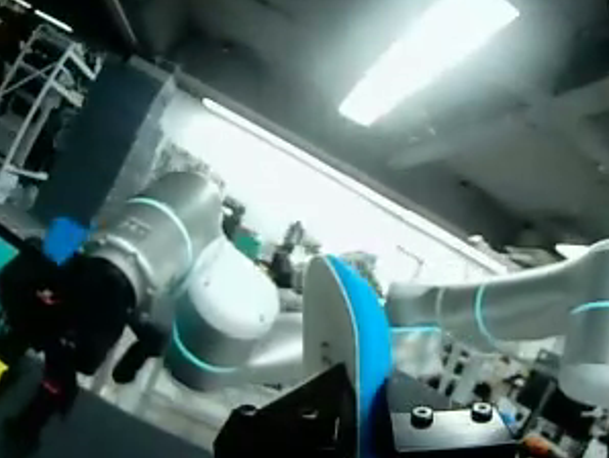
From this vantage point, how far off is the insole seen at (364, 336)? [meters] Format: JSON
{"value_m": 0.104}

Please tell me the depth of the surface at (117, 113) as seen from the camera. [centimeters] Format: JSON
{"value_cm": 177.7}

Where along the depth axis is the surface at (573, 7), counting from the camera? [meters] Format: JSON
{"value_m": 1.763}

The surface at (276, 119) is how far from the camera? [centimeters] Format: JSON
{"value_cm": 448.2}

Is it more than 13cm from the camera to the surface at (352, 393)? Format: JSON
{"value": false}

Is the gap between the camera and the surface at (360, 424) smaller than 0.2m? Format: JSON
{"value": true}

